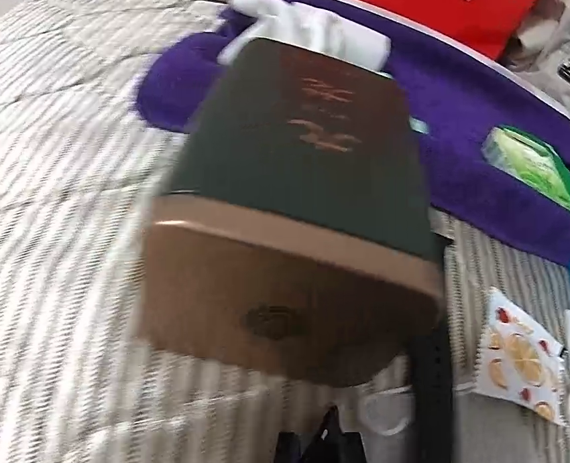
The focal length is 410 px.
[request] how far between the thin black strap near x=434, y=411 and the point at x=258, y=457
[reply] Looks like 0.072 m.
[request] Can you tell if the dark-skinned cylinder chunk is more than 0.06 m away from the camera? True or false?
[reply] The camera can't see the dark-skinned cylinder chunk from here.
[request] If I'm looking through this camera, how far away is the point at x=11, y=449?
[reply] Close to 0.097 m.
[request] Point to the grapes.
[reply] I can't find the grapes in this picture.
